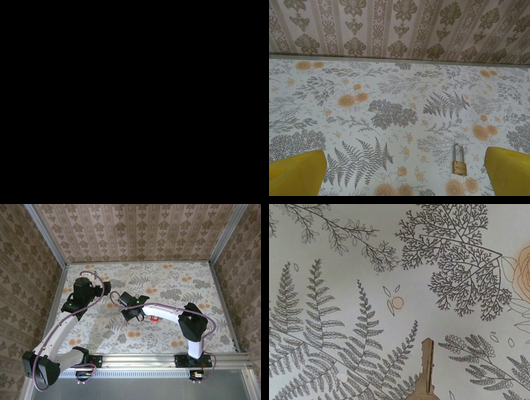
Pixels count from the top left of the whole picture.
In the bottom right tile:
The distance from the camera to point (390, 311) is 16.7 centimeters.
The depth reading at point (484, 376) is 15.7 centimeters.
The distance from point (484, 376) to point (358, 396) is 7.9 centimeters.
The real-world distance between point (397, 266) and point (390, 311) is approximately 2.8 centimeters.
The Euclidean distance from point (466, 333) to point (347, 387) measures 8.1 centimeters.
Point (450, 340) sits 16.1 centimeters from the camera.
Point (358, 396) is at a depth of 16.7 centimeters.
